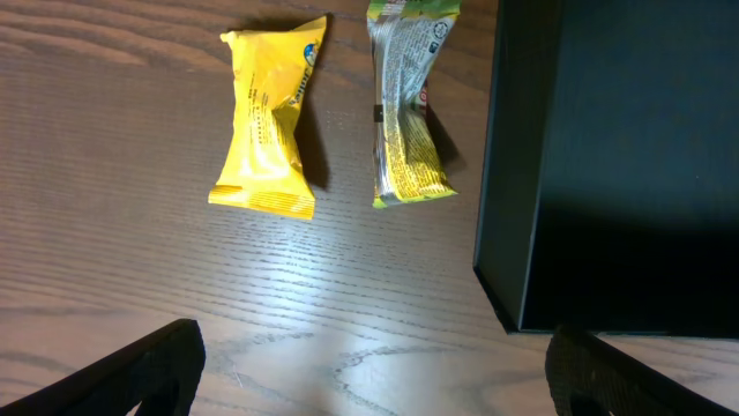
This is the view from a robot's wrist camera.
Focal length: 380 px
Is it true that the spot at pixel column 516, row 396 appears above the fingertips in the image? no
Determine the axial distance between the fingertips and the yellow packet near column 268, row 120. 13.4 cm
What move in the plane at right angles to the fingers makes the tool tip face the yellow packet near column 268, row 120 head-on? 5.6 cm left, 2.5 cm up
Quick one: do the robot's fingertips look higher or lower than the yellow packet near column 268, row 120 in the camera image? lower
